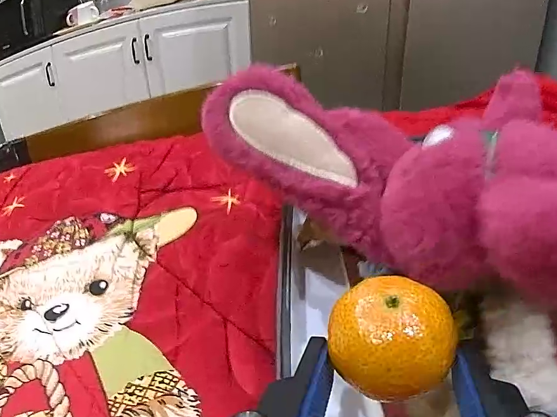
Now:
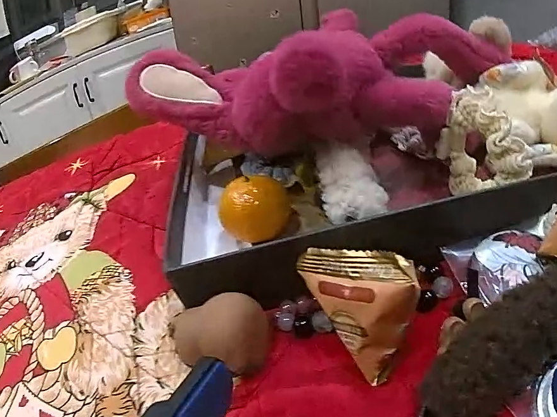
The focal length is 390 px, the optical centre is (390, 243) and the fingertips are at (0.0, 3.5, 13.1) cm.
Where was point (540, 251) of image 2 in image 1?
out of view
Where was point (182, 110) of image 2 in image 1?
[295, 181]
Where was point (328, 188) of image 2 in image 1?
[501, 365]
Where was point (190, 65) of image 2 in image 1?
[309, 104]
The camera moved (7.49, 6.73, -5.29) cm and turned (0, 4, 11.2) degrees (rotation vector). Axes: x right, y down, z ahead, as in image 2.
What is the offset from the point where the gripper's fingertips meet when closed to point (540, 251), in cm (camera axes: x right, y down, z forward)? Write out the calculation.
In image 1: out of view, so can't triangulate
Estimated depth ≈ 18.3 cm
Right of the camera ≈ 7.4 cm
Down from the camera ≈ 0.4 cm
Offset = (right, down, depth) - fingertips = (7.4, 0.4, 18.3) - (0.0, 3.5, 13.1) = (7.4, -3.1, 5.2) cm
Between the fingers? no
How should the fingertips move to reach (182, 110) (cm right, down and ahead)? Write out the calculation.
In image 1: (295, 181)
Lens distortion: too large to triangulate
Estimated depth ≈ 20.8 cm
Right of the camera ≈ -13.0 cm
Down from the camera ≈ -8.3 cm
Offset = (right, down, depth) - fingertips = (-13.0, -8.3, 20.8) - (0.0, 3.5, 13.1) = (-13.0, -11.8, 7.7) cm
Between the fingers? no
